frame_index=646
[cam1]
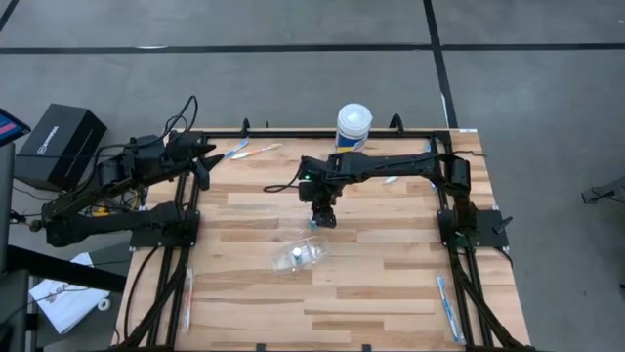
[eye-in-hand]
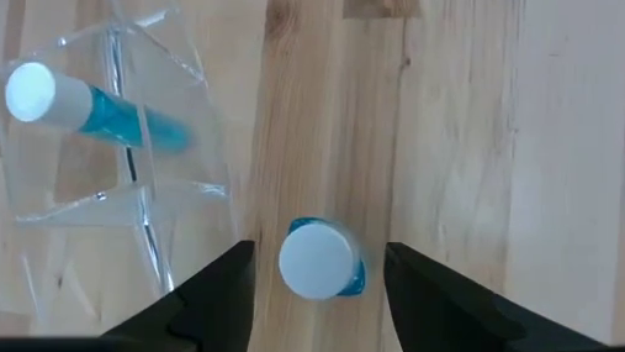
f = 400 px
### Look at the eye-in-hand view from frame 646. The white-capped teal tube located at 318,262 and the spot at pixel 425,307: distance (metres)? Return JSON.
{"estimate_m": 0.039}

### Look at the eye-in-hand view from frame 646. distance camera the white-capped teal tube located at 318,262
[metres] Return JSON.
{"estimate_m": 0.114}

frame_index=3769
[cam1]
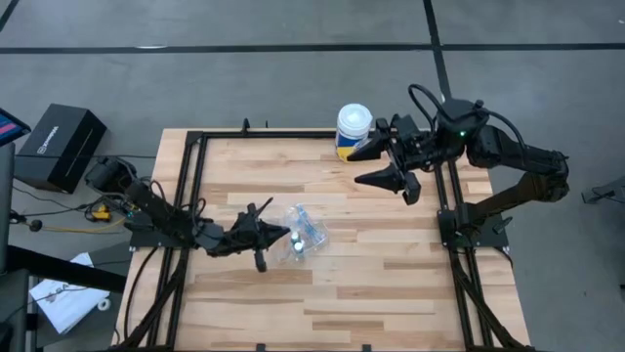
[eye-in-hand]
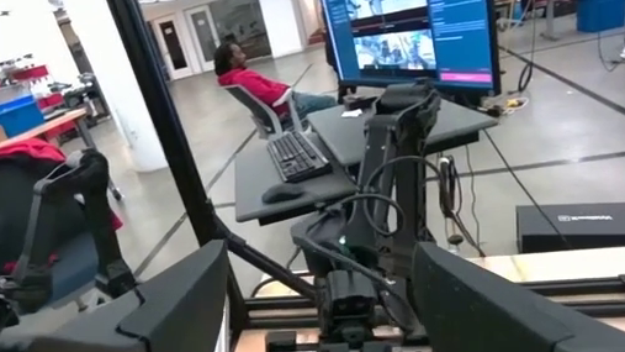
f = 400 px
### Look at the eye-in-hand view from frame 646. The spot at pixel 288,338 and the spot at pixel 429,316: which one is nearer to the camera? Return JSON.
{"estimate": "spot at pixel 429,316"}

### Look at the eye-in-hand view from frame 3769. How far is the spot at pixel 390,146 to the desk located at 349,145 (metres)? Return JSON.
{"estimate_m": 0.683}

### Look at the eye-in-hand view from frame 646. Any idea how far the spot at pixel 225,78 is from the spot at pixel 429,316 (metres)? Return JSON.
{"estimate_m": 0.181}

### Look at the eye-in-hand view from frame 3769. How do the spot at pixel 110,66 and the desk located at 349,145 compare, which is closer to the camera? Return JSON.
{"estimate": "desk located at 349,145"}

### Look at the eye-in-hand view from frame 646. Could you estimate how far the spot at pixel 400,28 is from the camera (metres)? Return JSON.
{"estimate_m": 0.208}

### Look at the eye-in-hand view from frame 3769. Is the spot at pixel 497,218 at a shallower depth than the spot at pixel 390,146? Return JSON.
{"estimate": false}

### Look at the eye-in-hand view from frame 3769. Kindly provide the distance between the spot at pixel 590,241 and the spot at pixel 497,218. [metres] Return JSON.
{"estimate_m": 0.643}

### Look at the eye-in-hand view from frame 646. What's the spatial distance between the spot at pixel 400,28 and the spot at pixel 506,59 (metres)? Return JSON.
{"estimate_m": 0.052}

